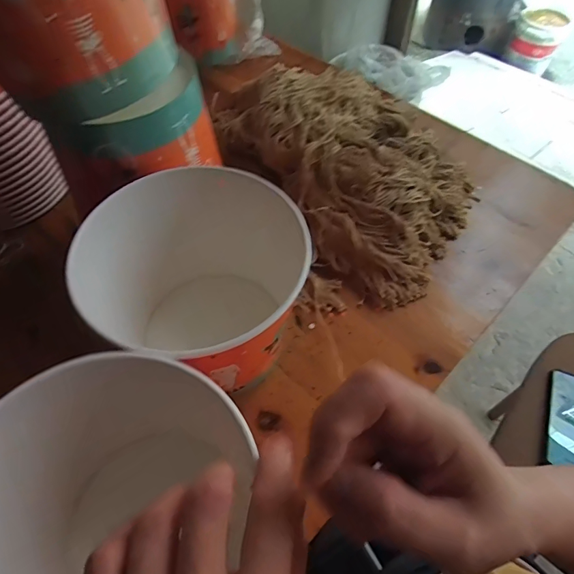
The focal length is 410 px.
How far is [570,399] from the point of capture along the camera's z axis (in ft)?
2.126

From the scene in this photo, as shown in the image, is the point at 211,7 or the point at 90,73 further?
the point at 211,7

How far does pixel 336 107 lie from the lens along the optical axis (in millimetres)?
522

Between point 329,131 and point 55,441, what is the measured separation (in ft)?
1.282

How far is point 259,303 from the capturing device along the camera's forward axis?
41.6 centimetres

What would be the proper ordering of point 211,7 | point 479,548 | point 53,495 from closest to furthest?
point 479,548
point 53,495
point 211,7

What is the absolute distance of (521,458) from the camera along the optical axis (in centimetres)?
63.7

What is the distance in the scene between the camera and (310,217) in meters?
0.435

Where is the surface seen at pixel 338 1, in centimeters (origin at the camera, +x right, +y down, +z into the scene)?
(14.7, -81.7, 118.2)

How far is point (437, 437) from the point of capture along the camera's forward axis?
15.4 cm

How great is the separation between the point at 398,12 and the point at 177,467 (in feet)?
5.110

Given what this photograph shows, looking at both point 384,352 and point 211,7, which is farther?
point 211,7

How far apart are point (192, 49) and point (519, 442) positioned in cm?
78.4

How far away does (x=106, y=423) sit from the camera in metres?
0.292

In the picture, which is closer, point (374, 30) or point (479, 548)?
point (479, 548)

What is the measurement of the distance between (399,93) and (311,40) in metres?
0.328

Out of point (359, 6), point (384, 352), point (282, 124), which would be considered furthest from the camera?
point (359, 6)

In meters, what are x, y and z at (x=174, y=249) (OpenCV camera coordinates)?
(-0.103, -0.035, 0.378)

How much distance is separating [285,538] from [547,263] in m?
1.392

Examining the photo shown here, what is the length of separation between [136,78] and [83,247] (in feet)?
0.403

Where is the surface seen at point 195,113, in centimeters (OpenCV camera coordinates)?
(-7.6, -14.3, 34.1)

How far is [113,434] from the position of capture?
293 millimetres

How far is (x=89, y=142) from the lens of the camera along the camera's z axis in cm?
30.7
